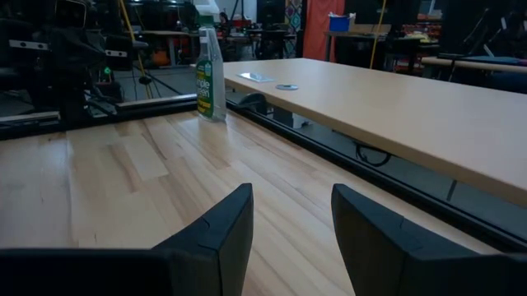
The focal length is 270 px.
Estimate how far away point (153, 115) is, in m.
0.69
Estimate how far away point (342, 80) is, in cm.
99.2
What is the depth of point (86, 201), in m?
0.36
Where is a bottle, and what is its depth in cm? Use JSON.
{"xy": [209, 62], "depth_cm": 59.5}
